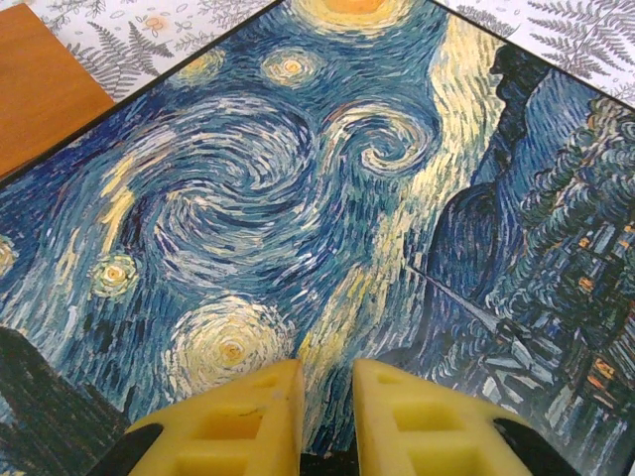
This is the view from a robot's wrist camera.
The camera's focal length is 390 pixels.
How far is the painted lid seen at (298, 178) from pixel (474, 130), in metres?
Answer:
0.064 metres.
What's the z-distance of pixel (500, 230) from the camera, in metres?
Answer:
0.116 metres.
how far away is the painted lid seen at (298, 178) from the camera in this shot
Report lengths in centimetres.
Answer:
12.4 centimetres.
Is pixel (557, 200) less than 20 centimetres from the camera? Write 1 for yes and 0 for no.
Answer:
1
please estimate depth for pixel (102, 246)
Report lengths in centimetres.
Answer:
11.2 centimetres.
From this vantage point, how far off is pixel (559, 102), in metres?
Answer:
0.141 metres.
